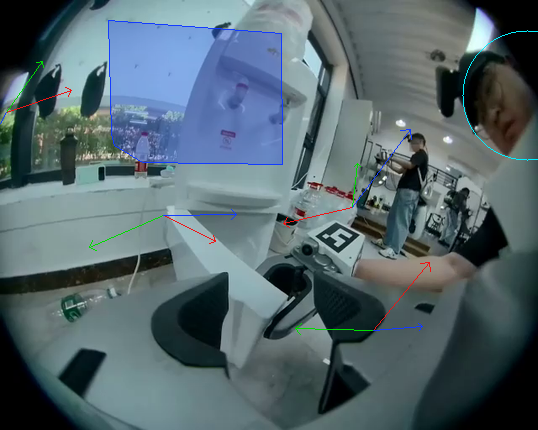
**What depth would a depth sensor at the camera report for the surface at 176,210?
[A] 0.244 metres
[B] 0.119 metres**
A

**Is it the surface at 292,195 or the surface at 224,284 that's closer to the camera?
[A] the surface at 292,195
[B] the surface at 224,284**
B

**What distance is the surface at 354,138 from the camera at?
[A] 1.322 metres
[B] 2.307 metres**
A

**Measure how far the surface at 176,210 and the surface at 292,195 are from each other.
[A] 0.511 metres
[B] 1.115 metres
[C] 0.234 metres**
B

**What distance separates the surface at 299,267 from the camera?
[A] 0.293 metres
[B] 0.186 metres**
B

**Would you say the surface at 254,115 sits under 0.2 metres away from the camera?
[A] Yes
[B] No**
B

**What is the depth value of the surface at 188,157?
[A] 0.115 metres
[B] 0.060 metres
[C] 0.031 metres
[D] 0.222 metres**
D

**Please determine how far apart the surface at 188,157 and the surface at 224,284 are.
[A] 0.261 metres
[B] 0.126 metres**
A

